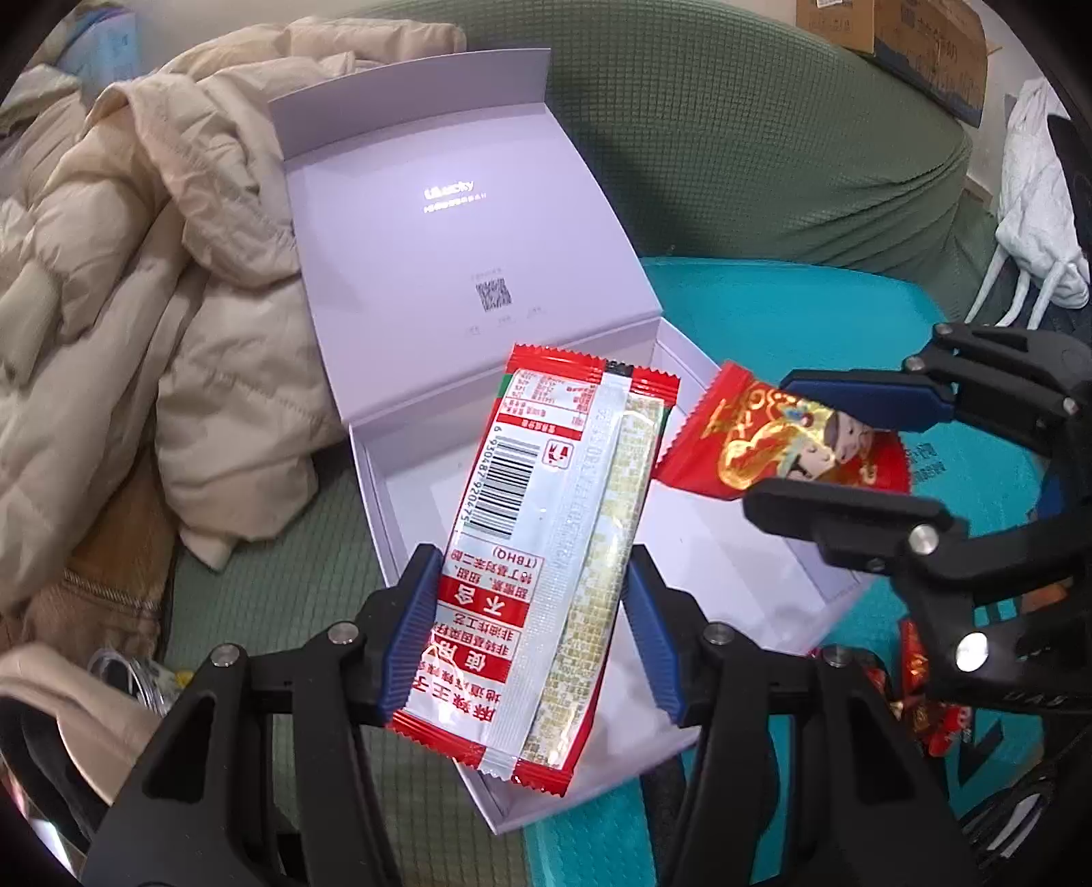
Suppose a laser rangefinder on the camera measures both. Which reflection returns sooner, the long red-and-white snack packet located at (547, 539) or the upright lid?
the long red-and-white snack packet
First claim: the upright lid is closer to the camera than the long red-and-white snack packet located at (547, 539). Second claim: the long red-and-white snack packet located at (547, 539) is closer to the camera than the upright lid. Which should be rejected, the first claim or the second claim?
the first claim
